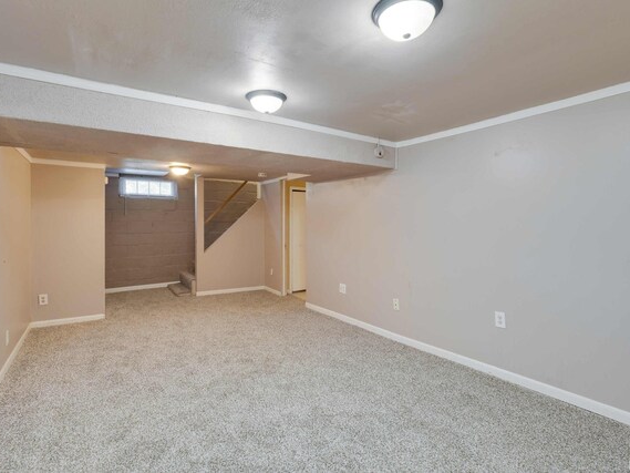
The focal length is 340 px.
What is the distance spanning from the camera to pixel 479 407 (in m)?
2.40

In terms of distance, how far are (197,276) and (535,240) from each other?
5069 mm

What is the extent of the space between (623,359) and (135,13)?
11.0 ft

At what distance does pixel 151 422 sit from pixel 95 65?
7.21ft

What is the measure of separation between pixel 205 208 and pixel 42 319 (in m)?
3.32

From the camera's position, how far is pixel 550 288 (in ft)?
8.40

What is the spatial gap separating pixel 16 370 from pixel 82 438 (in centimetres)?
148

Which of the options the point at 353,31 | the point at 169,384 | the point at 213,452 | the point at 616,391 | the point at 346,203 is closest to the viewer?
the point at 353,31

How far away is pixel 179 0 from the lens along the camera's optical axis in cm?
134

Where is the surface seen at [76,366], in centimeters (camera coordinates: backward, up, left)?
(-303, -117, 215)

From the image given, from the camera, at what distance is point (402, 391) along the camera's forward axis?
8.63 ft

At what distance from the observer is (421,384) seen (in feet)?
8.99

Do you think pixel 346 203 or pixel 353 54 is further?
pixel 346 203

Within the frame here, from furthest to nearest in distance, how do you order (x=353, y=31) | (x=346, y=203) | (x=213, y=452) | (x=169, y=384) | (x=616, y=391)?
1. (x=346, y=203)
2. (x=169, y=384)
3. (x=616, y=391)
4. (x=213, y=452)
5. (x=353, y=31)

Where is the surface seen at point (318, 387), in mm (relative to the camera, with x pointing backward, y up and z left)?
(-2686, -1193, -25)

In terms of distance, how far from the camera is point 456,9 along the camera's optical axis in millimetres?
1400

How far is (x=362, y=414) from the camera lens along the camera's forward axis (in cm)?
231

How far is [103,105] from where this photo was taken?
2.15 m

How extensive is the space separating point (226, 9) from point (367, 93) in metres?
1.17

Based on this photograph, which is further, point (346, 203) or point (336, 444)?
point (346, 203)

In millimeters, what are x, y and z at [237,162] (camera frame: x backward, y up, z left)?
(-3446, 756, 791)

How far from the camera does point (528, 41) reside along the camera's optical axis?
166 centimetres
